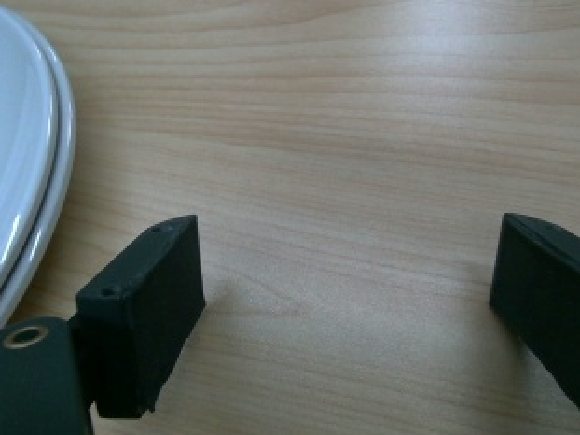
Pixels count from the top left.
Tell me the distance from the viewpoint to the spot at pixel <150, 267>. Answer: 7.0 centimeters.
Could you figure out which of the spot at pixel <524, 94> and the spot at pixel <262, 312> is farther away? Answer: The spot at pixel <524, 94>.
From the camera's point of view, which is nearer: the spot at pixel <200, 269> or the spot at pixel <252, 280>? Answer: The spot at pixel <200, 269>.
From the camera, how far is the spot at pixel <226, 189>? Answer: 12.6 centimeters.
Distance of the spot at pixel <137, 159> from the lens? Answer: 13.5 centimeters.
how far apart the spot at pixel <262, 312> and the spot at pixel <137, 159> Answer: 6.8 centimeters.
What's the distance between the spot at pixel <150, 267> and the spot at pixel <226, 189>? Answer: 5.9 centimeters.
